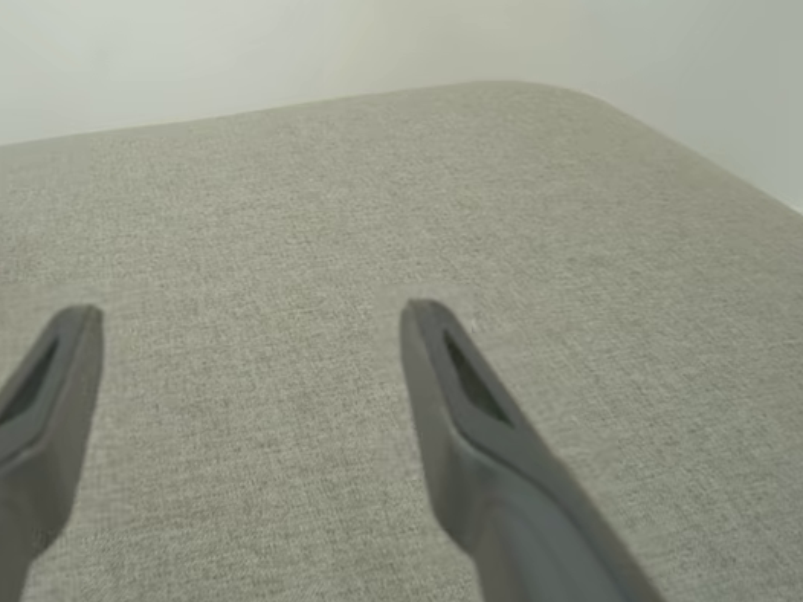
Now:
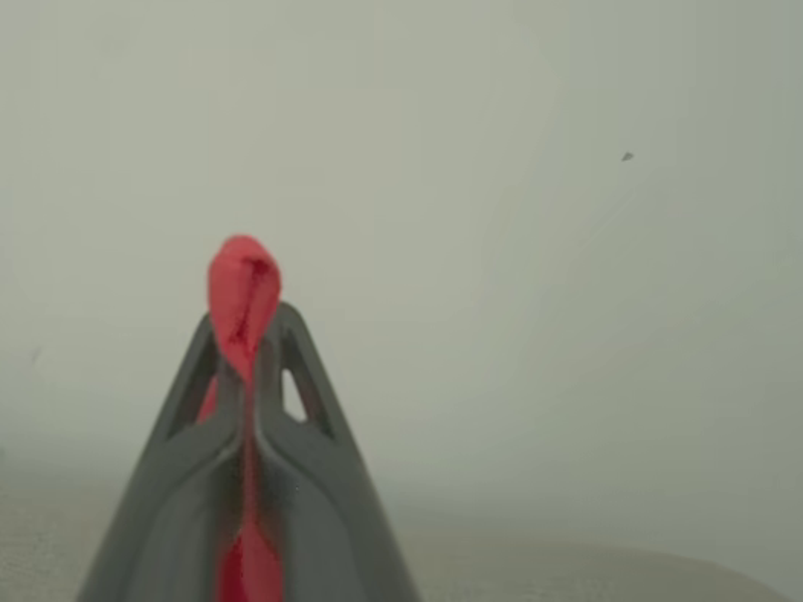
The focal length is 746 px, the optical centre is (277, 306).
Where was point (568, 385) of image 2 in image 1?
out of view
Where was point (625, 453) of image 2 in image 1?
[398, 41]
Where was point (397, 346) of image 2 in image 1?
out of view
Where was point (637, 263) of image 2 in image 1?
out of view
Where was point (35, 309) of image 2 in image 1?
out of view
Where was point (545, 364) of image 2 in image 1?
out of view
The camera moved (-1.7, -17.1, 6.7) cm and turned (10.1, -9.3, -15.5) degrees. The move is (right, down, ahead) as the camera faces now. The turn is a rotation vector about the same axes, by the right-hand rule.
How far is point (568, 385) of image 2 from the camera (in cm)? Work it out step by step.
Match in image 1: out of view, so can't triangulate
Depth by eye ≈ 53.0 cm
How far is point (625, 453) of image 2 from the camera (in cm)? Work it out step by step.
Match in image 1: (398, 41)
Lens distortion: small
Corrected for the turn = (398, 41) rotated by (-10.1, 9.3, 15.5) degrees = (568, 229)
Disparity in y = 229 − 453 = -224 px
Pixels from centre = 229 − 306 = -77 px
Depth = (focal length × move down − pixels from centre × move ahead) ÷ disparity = (746 × (-17.1) − (-77) × 6.7) ÷ (-224) = (-12756.6 − (-515.9)) ÷ (-224) = -12240.7 ÷ (-224) = 54.6 cm
